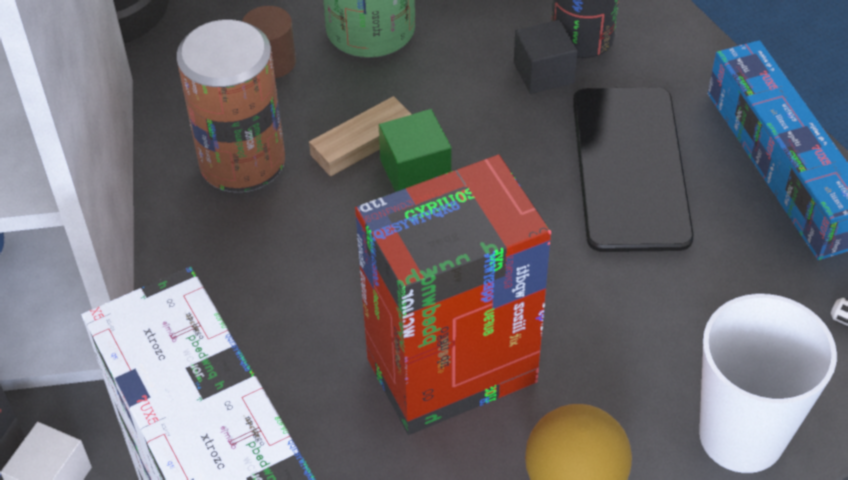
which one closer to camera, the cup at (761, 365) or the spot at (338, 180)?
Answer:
The cup at (761, 365), I think.
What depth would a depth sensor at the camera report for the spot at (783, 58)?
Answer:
The spot at (783, 58) sits about 2.215 meters away.
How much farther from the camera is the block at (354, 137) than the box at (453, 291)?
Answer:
0.250 meters, approximately.
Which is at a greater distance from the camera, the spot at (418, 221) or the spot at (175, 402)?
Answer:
The spot at (418, 221).
